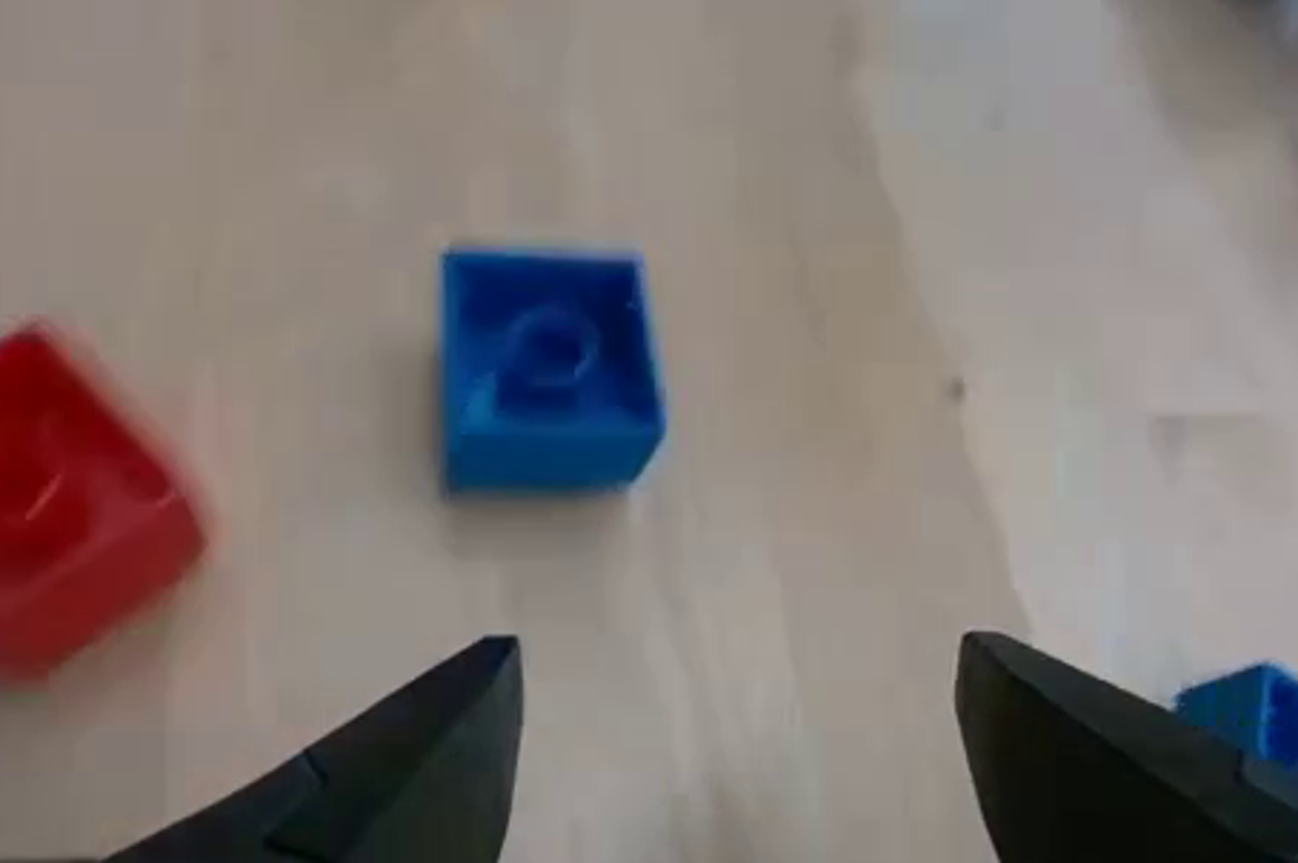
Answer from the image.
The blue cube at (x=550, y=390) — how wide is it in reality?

32 mm

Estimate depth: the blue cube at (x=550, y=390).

138 mm

